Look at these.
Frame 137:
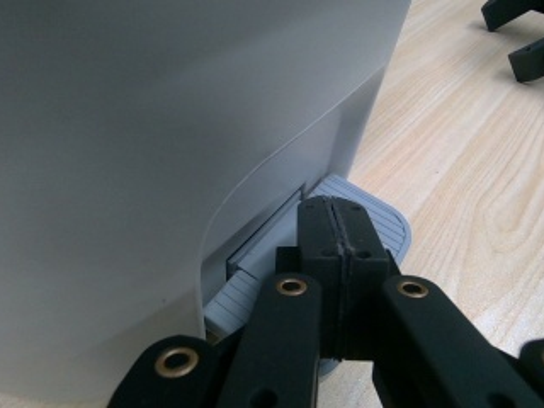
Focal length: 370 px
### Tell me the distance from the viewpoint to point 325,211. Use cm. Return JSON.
{"result_cm": 9.3}

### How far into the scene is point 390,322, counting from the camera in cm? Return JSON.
{"result_cm": 6.5}

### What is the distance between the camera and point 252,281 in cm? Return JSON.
{"result_cm": 9.1}

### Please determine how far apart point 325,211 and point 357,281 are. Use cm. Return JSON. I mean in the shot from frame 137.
{"result_cm": 2.3}

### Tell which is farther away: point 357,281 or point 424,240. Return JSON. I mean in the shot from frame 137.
{"result": "point 424,240"}

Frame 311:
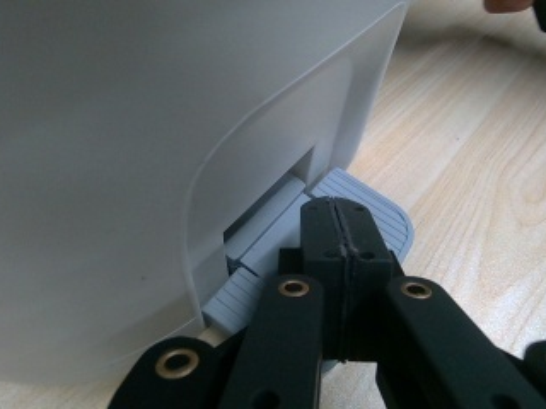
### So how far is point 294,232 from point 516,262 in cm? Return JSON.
{"result_cm": 8.7}

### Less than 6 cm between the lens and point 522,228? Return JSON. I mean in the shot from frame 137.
{"result": false}

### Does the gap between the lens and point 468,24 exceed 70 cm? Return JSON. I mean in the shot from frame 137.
{"result": false}

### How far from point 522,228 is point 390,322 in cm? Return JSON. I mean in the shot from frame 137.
{"result_cm": 12.9}

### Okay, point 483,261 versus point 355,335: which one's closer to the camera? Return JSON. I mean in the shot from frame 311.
{"result": "point 355,335"}

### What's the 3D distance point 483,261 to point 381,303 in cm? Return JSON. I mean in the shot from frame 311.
{"result_cm": 7.8}

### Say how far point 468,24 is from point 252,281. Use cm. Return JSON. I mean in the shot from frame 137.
{"result_cm": 33.0}

